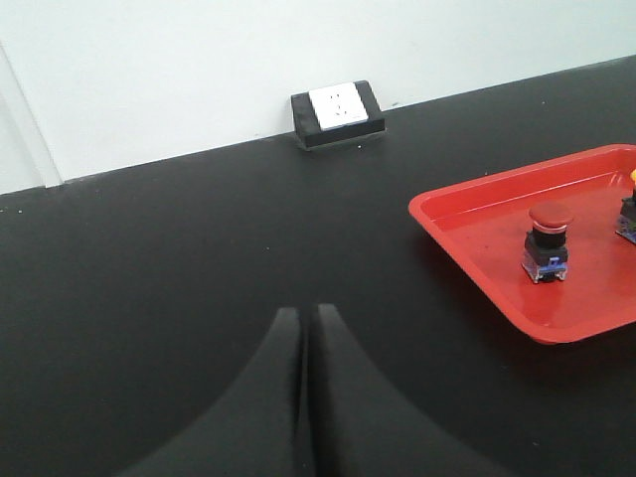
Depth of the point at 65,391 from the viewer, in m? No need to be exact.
Around 0.46 metres.

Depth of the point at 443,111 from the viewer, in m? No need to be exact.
Around 0.91 metres.

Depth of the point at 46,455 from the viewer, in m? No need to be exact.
Around 0.40 metres.

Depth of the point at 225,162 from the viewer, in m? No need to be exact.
Around 0.84 metres.

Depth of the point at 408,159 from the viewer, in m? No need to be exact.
Around 0.77 metres.

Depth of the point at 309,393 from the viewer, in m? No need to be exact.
Around 0.11 metres.

